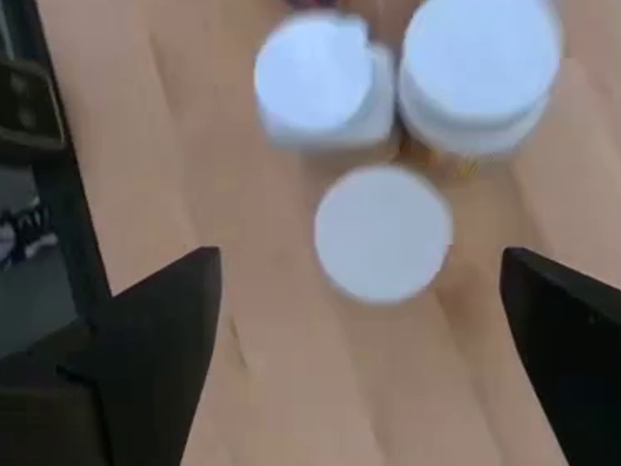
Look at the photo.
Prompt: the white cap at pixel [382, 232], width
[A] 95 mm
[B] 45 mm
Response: B

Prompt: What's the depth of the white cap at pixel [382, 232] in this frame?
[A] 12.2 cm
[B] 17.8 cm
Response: B

